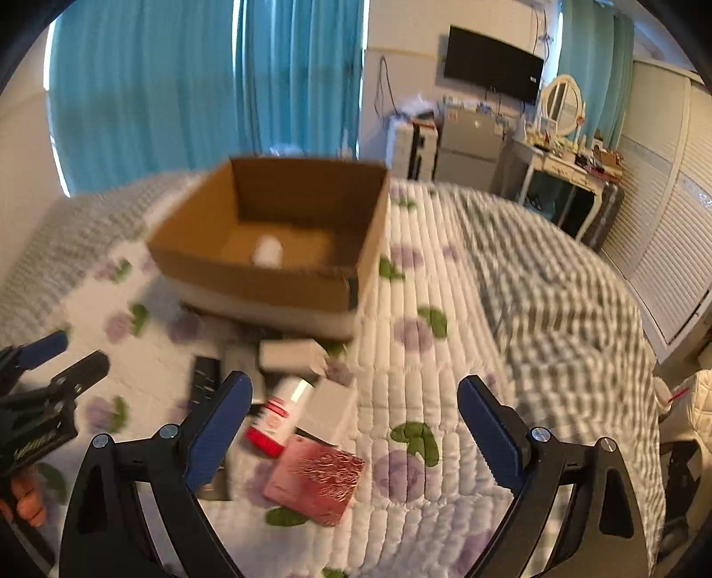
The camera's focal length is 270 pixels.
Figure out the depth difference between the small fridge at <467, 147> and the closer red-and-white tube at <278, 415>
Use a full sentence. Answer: Subtracting the depth of the red-and-white tube at <278, 415> from that of the small fridge at <467, 147> gives 120.3 cm.
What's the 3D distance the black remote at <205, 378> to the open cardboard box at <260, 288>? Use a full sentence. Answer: distance from the black remote at <205, 378> to the open cardboard box at <260, 288> is roughly 11.6 cm
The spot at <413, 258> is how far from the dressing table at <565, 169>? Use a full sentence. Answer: Between the dressing table at <565, 169> and the spot at <413, 258>, the distance is 179.1 cm.
